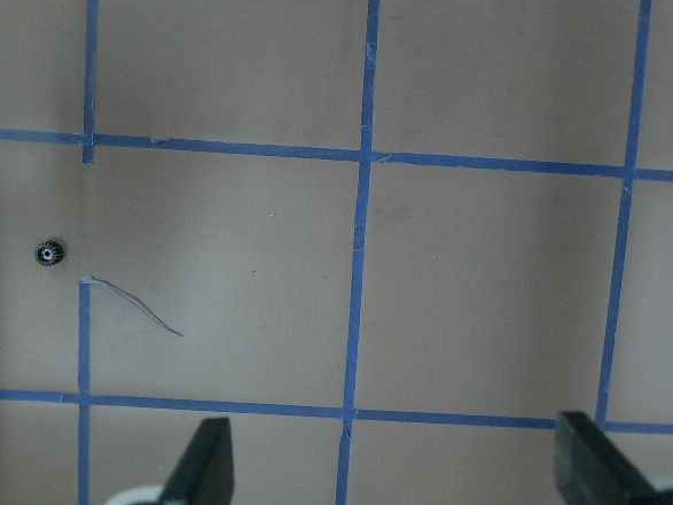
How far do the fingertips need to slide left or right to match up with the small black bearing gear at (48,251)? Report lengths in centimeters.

left: 28.4

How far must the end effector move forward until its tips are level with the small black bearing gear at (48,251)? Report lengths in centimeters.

31.7

